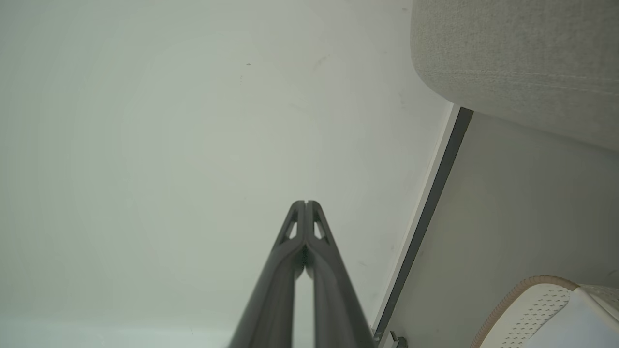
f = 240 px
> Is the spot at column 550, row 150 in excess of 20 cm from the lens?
yes
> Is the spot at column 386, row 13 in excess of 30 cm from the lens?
yes
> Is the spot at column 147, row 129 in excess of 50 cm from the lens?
yes
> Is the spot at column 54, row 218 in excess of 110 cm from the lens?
no
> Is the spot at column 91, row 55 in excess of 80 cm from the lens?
no
